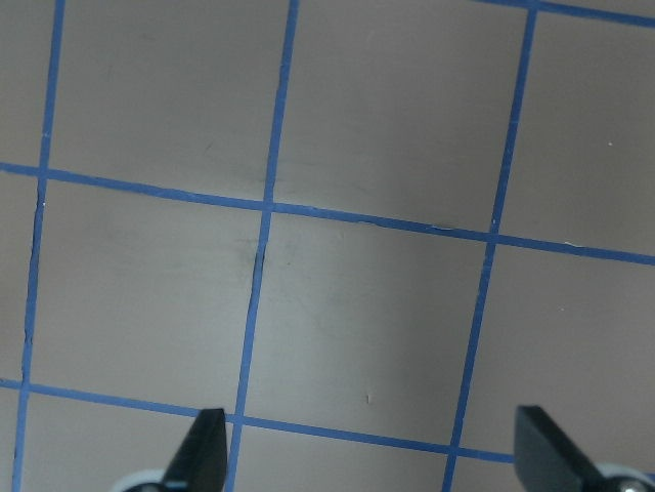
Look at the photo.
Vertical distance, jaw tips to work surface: 347 millimetres
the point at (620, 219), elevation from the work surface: 0 millimetres
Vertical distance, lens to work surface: 502 millimetres
